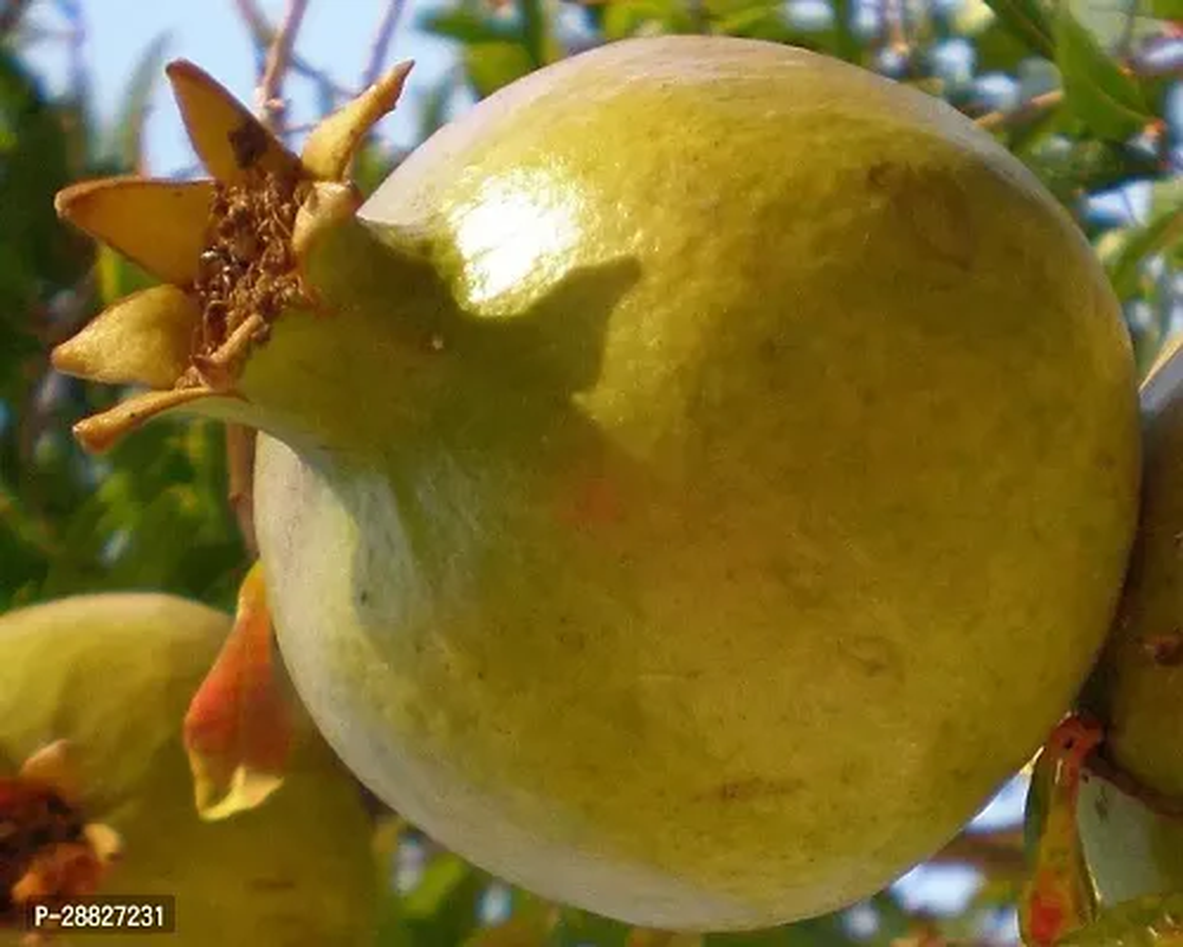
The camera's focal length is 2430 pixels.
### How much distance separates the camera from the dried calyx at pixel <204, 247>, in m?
0.21

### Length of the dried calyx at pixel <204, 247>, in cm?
4

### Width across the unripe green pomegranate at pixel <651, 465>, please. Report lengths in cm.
7

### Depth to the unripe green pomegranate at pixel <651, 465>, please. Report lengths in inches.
8

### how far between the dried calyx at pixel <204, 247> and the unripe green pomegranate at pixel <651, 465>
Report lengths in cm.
5

